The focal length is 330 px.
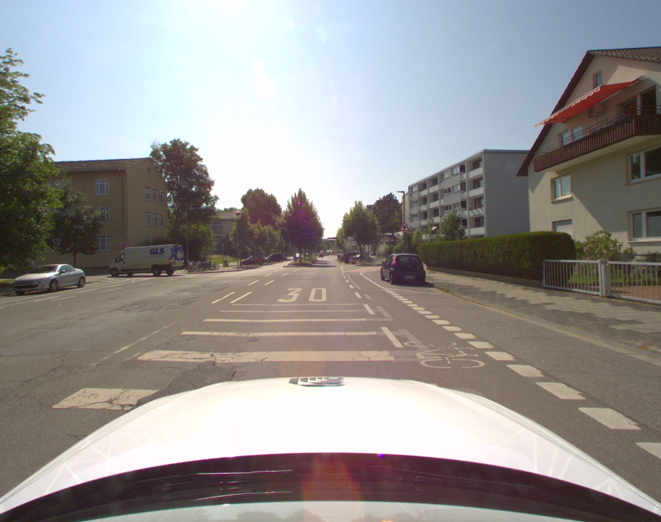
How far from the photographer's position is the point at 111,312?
9165 mm

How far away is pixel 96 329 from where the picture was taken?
6.88m

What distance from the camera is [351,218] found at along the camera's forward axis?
141 ft

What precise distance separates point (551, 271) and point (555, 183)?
13.4 meters

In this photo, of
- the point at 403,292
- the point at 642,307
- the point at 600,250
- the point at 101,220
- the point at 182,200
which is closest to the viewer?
the point at 642,307

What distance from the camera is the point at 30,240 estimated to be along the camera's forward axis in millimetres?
18478

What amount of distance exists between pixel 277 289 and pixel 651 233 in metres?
17.4

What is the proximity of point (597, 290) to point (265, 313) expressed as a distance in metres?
9.43

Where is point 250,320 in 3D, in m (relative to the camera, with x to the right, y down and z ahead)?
(-1.88, 1.36, 7.69)

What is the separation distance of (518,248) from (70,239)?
129 feet

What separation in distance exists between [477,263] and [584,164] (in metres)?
9.64

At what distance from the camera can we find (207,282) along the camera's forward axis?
732 inches

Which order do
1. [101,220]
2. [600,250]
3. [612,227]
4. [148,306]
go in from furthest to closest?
[101,220], [612,227], [600,250], [148,306]

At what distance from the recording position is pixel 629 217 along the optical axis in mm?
17207

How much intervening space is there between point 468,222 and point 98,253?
50287 mm

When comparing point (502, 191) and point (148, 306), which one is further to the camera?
point (502, 191)

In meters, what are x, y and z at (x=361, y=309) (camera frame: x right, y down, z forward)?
(0.78, 1.26, 8.95)

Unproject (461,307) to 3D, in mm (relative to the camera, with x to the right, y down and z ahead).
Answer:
(3474, 1231, 9207)

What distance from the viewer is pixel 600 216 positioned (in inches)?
744

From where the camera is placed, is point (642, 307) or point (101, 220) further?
point (101, 220)

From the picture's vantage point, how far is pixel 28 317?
8556mm

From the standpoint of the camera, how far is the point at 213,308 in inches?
364

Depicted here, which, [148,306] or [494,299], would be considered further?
[494,299]
